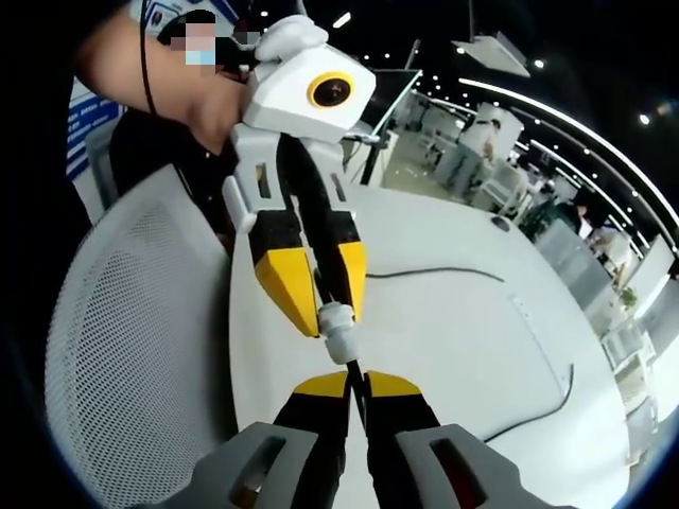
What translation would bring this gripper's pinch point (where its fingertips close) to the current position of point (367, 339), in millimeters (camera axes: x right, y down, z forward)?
(20, 38, 155)

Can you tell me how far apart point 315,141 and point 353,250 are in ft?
0.28

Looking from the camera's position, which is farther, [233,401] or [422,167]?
[422,167]

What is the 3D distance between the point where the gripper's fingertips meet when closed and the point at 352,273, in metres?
0.06

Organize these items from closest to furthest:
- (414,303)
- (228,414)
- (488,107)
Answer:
(228,414) < (414,303) < (488,107)

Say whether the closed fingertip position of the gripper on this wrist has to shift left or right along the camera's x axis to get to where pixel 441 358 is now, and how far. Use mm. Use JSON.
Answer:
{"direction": "right", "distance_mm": 129}

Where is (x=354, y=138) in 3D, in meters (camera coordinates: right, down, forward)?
(0.014, -0.324, 0.518)

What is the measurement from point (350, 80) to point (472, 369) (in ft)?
1.24

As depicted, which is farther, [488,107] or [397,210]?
[488,107]

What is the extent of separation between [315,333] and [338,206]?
0.264ft

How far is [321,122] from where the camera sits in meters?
0.13

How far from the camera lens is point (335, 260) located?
133 mm

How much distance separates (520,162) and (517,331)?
10.301 feet

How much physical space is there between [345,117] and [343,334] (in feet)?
0.45

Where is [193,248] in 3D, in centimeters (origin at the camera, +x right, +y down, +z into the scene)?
(-21.4, -2.0, 25.5)

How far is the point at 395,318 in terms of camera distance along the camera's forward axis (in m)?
0.32

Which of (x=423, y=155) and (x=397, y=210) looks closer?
(x=397, y=210)

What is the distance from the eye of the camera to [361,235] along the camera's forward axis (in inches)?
17.44

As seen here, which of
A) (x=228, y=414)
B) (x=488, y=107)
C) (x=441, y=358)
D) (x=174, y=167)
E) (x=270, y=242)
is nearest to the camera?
(x=270, y=242)

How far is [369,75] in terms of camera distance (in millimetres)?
108

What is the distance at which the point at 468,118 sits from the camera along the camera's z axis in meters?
3.70

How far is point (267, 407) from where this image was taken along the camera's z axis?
185mm

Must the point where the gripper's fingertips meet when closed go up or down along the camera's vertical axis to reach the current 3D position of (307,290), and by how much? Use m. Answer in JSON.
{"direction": "up", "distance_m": 0.048}

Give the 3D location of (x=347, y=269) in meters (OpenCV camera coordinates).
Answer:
(-0.001, 0.004, 0.129)

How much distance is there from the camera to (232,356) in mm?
213

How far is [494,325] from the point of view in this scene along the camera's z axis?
362mm

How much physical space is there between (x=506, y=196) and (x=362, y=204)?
8.815 feet
